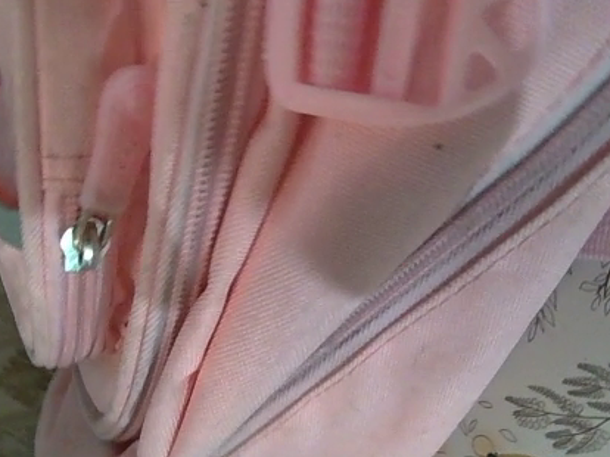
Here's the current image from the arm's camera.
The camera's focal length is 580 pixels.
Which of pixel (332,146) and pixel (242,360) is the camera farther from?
pixel (242,360)
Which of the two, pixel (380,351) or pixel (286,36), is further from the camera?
pixel (380,351)
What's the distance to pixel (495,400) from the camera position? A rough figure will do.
about 18 cm
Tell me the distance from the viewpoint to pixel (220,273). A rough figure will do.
about 12 cm
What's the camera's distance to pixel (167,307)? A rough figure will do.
about 12 cm
